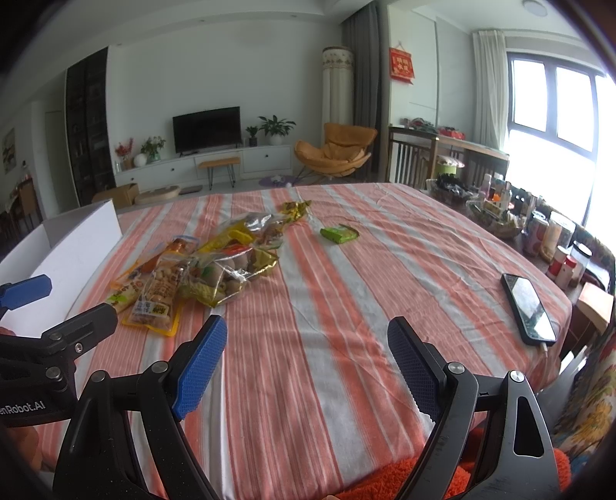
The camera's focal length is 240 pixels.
Prompt: From this vantage point, how far off is the point at (415, 173)? In centimeters, please. Digits only.
Response: 201.2

Prompt: From this vantage point, how far off is the point at (295, 281)? In centimeters, please. Digits only.
Response: 32.5

Prompt: From this vantage point, how far off is the point at (279, 400)? In centimeters, please. Digits only.
Response: 18.0

Prompt: From this vantage point, how far off is the point at (443, 79)? In centimeters, please. Digits only.
Response: 197.2

Prompt: From this vantage point, how far off is the point at (211, 84)? In centimeters, please. Digits only.
Response: 218.5

Prompt: From this vantage point, how far off is the point at (375, 280)? In centimeters, please. Digits only.
Response: 32.5

Prompt: What distance is the point at (285, 386) from the camera at? In centimeters, please. Digits only.
Response: 19.2

Prompt: Between the point at (415, 173) and the point at (211, 84), what's the distance? In centimeters, please. Digits only.
Response: 255.8

